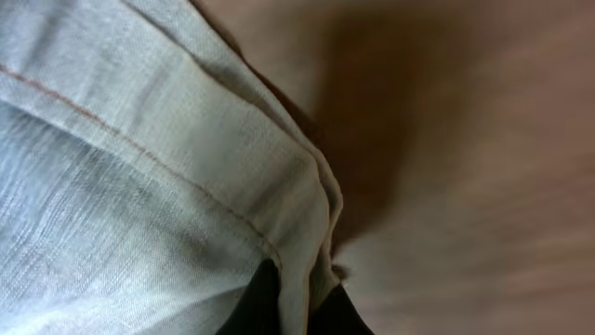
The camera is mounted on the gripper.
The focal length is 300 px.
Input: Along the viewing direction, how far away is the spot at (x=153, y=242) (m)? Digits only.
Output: 0.111
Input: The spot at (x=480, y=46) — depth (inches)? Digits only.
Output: 2.8
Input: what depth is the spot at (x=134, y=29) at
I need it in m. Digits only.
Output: 0.088
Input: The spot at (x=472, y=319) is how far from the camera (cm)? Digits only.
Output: 10.3
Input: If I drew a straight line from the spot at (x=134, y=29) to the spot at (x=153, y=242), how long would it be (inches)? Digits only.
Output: 2.8
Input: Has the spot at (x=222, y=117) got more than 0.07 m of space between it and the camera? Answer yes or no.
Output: Yes
